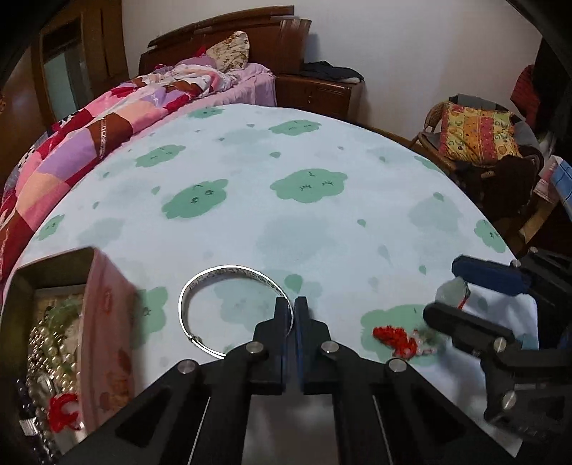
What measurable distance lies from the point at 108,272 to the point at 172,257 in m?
0.053

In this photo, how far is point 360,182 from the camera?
195mm

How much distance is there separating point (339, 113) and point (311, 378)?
4.774ft

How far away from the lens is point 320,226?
164 mm

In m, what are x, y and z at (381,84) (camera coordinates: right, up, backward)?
(0.682, 1.190, -1.181)

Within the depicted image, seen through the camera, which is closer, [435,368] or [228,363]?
[228,363]

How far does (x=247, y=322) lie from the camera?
0.122 m

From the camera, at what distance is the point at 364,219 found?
0.169 m

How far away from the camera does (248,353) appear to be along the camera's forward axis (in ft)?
0.246

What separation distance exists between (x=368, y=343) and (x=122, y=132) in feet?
3.142

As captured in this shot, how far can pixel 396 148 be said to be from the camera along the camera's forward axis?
0.237 m

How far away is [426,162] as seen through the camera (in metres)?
0.221

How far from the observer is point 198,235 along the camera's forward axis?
15.8 cm

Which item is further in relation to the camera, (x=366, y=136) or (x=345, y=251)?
(x=366, y=136)

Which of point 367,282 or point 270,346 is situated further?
point 367,282

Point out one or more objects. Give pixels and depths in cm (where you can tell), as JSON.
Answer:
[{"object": "pink tin", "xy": [107, 322], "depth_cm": 8.8}, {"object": "cloud-print cloth", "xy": [321, 222], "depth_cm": 16.7}, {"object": "silver bangle", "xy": [234, 308]}]

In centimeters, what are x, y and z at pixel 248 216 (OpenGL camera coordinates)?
(-3.1, 2.3, -17.0)

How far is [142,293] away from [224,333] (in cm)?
7.0
